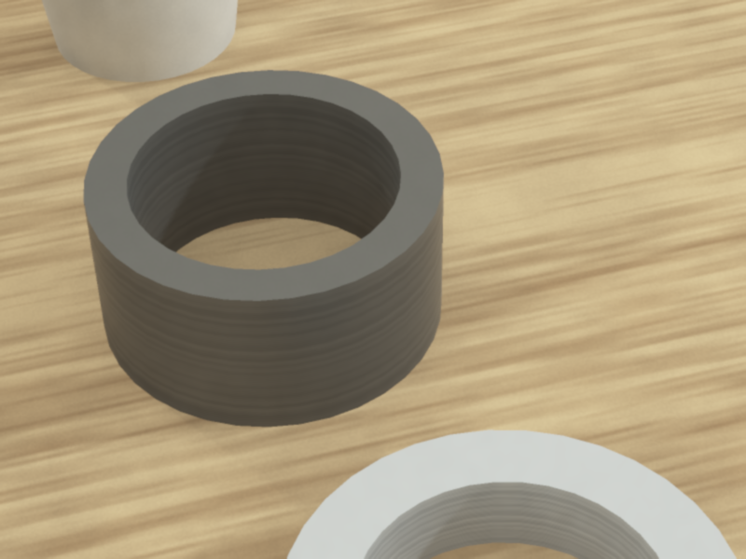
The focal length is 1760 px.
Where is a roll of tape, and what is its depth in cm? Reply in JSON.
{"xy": [272, 317], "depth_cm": 45.6}
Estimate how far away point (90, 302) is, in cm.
52.2
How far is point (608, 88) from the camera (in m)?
0.595
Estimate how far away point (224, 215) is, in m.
0.543
